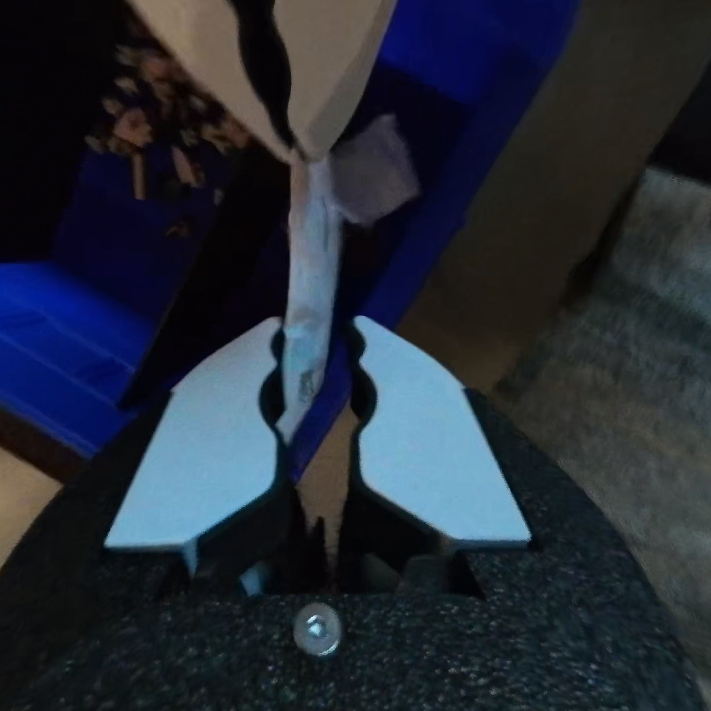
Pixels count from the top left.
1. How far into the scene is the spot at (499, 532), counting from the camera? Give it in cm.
6.7 cm
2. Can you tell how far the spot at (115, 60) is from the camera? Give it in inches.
7.9 in
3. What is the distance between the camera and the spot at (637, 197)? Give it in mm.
813 mm
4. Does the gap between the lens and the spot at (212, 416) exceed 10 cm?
No
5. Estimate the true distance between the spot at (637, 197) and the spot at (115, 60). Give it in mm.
909 mm
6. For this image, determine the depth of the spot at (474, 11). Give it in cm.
14.8 cm
